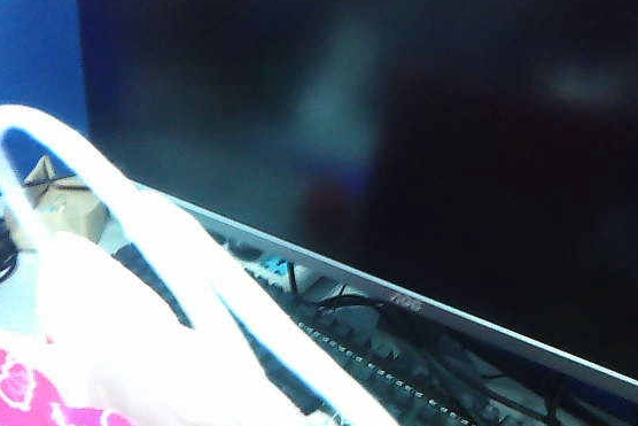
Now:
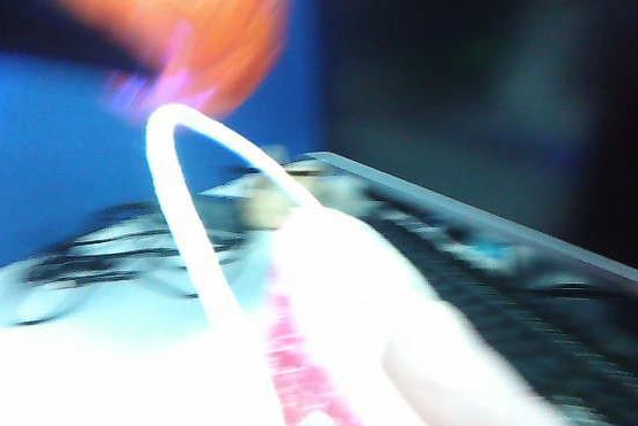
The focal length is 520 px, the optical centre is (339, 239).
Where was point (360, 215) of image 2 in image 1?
hidden
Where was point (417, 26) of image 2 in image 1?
[187, 48]
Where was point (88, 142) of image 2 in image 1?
out of view
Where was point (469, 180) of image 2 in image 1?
[246, 201]
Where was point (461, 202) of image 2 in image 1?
[240, 222]
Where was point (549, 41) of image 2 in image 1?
[307, 77]
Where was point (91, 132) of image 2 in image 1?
out of view
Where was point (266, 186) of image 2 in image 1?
[30, 201]
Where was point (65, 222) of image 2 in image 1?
out of view
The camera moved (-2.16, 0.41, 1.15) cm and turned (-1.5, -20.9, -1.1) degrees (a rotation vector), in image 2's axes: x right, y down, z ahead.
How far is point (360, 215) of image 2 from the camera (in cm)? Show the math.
In image 1: hidden, so can't triangulate
Depth by eye: about 63.8 cm
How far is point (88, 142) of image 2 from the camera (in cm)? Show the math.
In image 1: out of view, so can't triangulate
Depth by eye: about 61.2 cm
